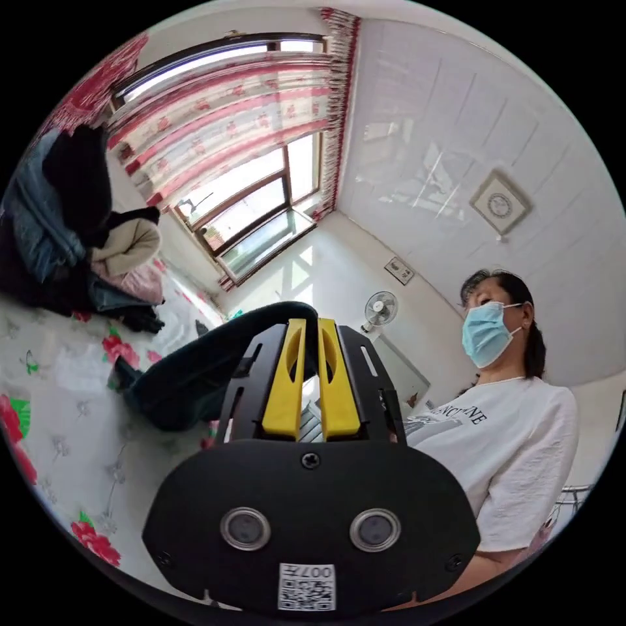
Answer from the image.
Along the camera's viewing axis, pixel (299, 171) is 6.8 feet out.
From the look of it, pixel (375, 255) is 8.6 feet from the camera.
Between pixel (222, 232) and pixel (184, 205), the one closer to the camera is pixel (184, 205).
The range from the camera to the standing fan @ (380, 310) is 7.1 feet.
The actual distance between the standing fan @ (380, 310) and pixel (375, 255) is close to 3.2 feet.
